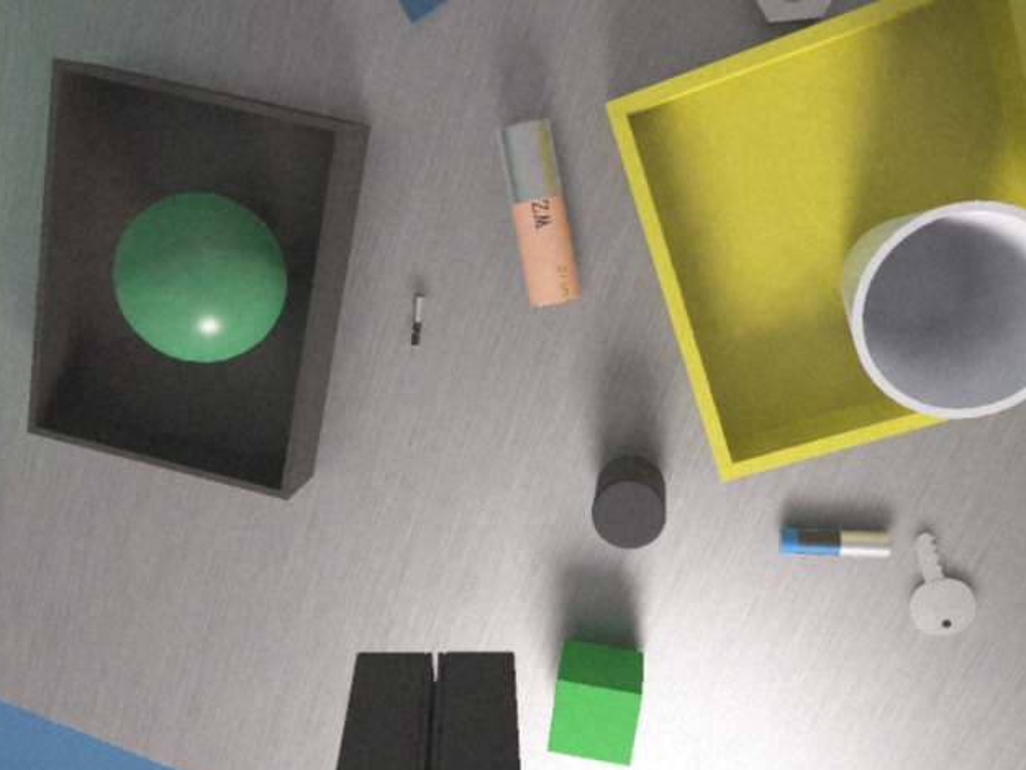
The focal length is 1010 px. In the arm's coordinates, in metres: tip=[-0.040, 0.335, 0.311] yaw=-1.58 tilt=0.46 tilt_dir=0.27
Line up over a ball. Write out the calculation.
Ball: pixel (199, 277)
Spot straight below the gripper: (592, 303)
Gap right in the image ~ -0.141 m
Gap up in the image ~ 0.020 m
Image right, in the arm's axes = (cos(yaw), sin(yaw)) = (cos(-1.58), sin(-1.58)) = (-0.009, -1.000)
Image up, in the arm's axes = (-sin(yaw), cos(yaw)) = (1.000, -0.009)
Move = gap right * image right + gap up * image up = -0.141 * (-0.009, -1.000) + 0.020 * (1.000, -0.009) = (0.021, 0.141) m
New position = tip + move = (-0.040, 0.335) + (0.021, 0.141) = (-0.019, 0.476) m
Distance to move = sqrt(0.021**2 + 0.141**2) = 0.143 m
Lined up before the move (within 0.02 m)? 0.143 >= 0.02, so no
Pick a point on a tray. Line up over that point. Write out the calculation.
Tray: pixel (813, 189)
Spot straight below the gripper: (592, 303)
Gap right in the image ~ 0.086 m
Gap up in the image ~ 0.046 m
Image right, in the arm's axes = (cos(yaw), sin(yaw)) = (cos(-1.58), sin(-1.58)) = (-0.009, -1.000)
Image up, in the arm's axes = (-sin(yaw), cos(yaw)) = (1.000, -0.009)
Move = gap right * image right + gap up * image up = 0.086 * (-0.009, -1.000) + 0.046 * (1.000, -0.009) = (0.045, -0.086) m
New position = tip + move = (-0.040, 0.335) + (0.045, -0.086) = (0.005, 0.249) m
Distance to move = sqrt(0.045**2 + (-0.086)**2) = 0.097 m
Lined up before the move (within 0.02 m)? 0.097 >= 0.02, so no
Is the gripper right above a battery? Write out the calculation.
Battery: pixel (538, 212)
Spot straight below the gripper: (592, 303)
Gap right in the image ~ -0.020 m
Gap up in the image ~ 0.039 m
Image right, in the arm's axes = (cos(yaw), sin(yaw)) = (cos(-1.58), sin(-1.58)) = (-0.009, -1.000)
Image up, in the arm's axes = (-sin(yaw), cos(yaw)) = (1.000, -0.009)
Move = gap right * image right + gap up * image up = -0.020 * (-0.009, -1.000) + 0.039 * (1.000, -0.009) = (0.039, 0.020) m
New position = tip + move = (-0.040, 0.335) + (0.039, 0.020) = (-0.001, 0.355) m
Distance to move = sqrt(0.039**2 + 0.020**2) = 0.044 m
Lined up (within 0.02 m)? 0.044 >= 0.02, so no
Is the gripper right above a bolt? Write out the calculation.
Bolt: pixel (417, 318)
Spot straight below the gripper: (592, 303)
Gap right in the image ~ -0.074 m
Gap up in the image ~ -0.006 m
Image right, in the arm's axes = (cos(yaw), sin(yaw)) = (cos(-1.58), sin(-1.58)) = (-0.009, -1.000)
Image up, in the arm's axes = (-sin(yaw), cos(yaw)) = (1.000, -0.009)
Move = gap right * image right + gap up * image up = -0.074 * (-0.009, -1.000) + (-0.006) * (1.000, -0.009) = (-0.005, 0.074) m
New position = tip + move = (-0.040, 0.335) + (-0.005, 0.074) = (-0.045, 0.409) m
Distance to move = sqrt((-0.005)**2 + 0.074**2) = 0.074 m
Lined up (within 0.02 m)? 0.074 >= 0.02, so no
